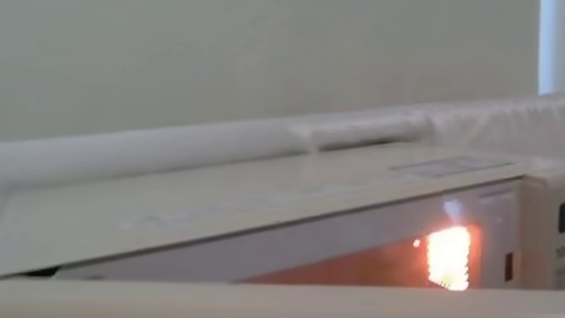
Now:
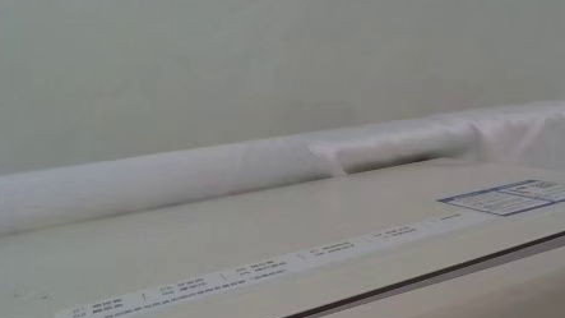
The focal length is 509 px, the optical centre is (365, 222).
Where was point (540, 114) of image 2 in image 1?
[486, 109]
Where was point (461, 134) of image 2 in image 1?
[417, 123]
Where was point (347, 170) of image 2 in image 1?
[320, 148]
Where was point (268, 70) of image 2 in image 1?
[255, 63]
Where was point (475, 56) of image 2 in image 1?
[434, 58]
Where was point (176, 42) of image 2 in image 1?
[178, 36]
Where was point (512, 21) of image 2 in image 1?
[468, 28]
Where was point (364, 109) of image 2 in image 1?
[336, 99]
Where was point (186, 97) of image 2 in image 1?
[185, 83]
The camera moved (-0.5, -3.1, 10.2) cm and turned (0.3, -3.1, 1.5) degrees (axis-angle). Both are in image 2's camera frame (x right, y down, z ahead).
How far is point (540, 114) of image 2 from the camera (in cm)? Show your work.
Match in image 1: (486, 109)
Lens distortion: small
Without the rotation = (486, 109) rotated by (-0.3, 3.1, -1.5) degrees = (512, 107)
Parallax in x = 512 - 540 = -28 px
Pixels from centre = 512 - 365 = 147 px
Depth = (focal length × move right - pixels from centre × move ahead) / parallax = (509 × (-0.5) - 147 × 10.2) / (-28) = (-254.5 - 1499.4) / (-28) = -1753.9 / (-28) = 62.6 cm
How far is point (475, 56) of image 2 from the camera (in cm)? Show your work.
Match in image 1: (434, 58)
Lens distortion: small
Without the rotation = (434, 58) rotated by (-0.3, 3.1, -1.5) degrees = (458, 57)
Parallax in x = 458 - 475 = -17 px
Pixels from centre = 458 - 365 = 93 px
Depth = (focal length × move right - pixels from centre × move ahead) / parallax = (509 × (-0.5) - 93 × 10.2) / (-17) = (-254.5 - 948.6) / (-17) = -1203.1 / (-17) = 70.8 cm
